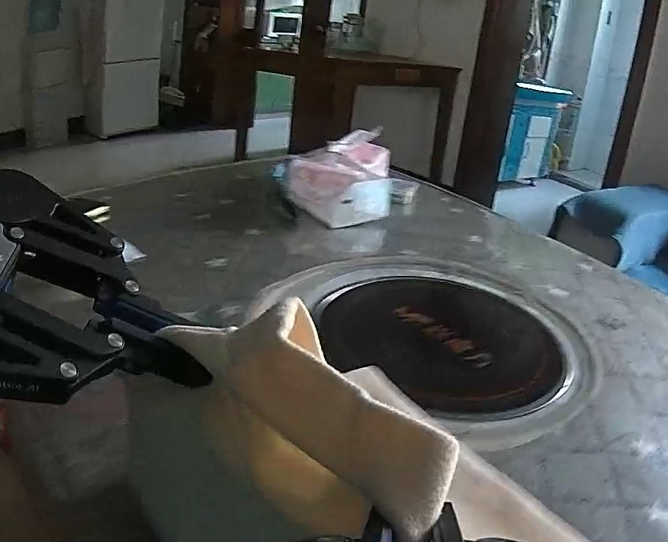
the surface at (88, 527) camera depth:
27.4cm
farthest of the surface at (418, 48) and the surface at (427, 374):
the surface at (418, 48)
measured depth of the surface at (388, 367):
44.9cm
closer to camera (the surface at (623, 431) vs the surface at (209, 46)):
the surface at (623, 431)
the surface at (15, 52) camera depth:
357.1cm
